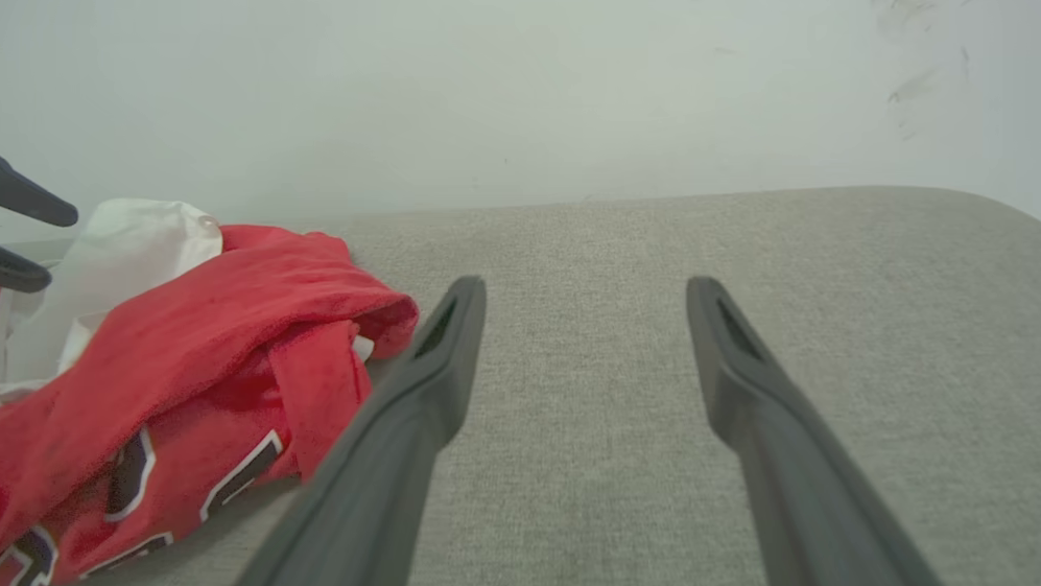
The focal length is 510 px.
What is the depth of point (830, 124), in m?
0.546
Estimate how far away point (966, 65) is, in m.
0.512
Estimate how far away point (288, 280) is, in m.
0.211
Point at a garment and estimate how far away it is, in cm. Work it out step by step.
Pixel: (212, 391)
Opposite edges: (86, 347), (211, 515)
Size in the image = √((211 - 86)² + (515 - 347)²) = 209 px
Physical size ≈ 7.1 cm
Distance = focal length × physical size / size in the image = 510 × 7.1 / 209 = 17.3 cm
